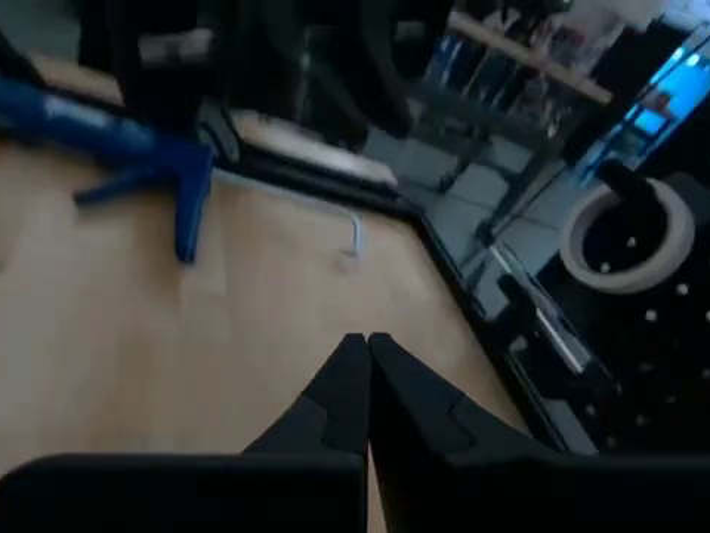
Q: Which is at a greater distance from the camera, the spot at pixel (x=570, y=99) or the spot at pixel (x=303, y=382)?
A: Of the spot at pixel (x=570, y=99) and the spot at pixel (x=303, y=382), the one sitting further away is the spot at pixel (x=570, y=99).
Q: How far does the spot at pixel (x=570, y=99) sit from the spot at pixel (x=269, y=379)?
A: The actual distance between the spot at pixel (x=269, y=379) and the spot at pixel (x=570, y=99) is close to 2567 mm.
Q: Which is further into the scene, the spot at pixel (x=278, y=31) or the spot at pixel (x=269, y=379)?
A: Comparing the spot at pixel (x=269, y=379) and the spot at pixel (x=278, y=31), the more distant object is the spot at pixel (x=269, y=379).
